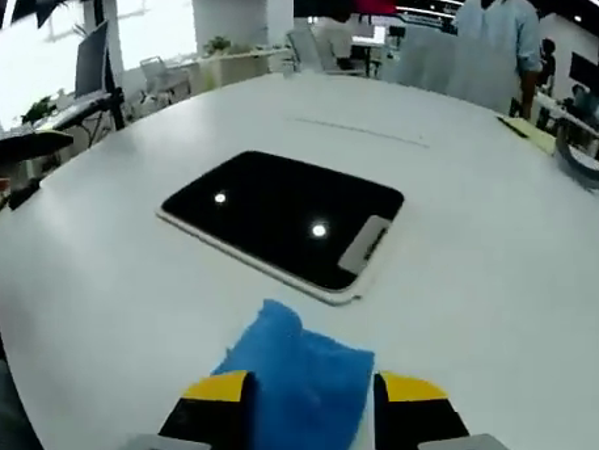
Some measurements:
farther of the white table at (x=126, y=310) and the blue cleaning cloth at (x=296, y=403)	white table
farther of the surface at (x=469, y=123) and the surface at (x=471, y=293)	surface at (x=469, y=123)
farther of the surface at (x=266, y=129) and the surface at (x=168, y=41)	surface at (x=168, y=41)
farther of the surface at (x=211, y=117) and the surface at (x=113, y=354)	surface at (x=211, y=117)
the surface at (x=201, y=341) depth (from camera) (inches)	6.5
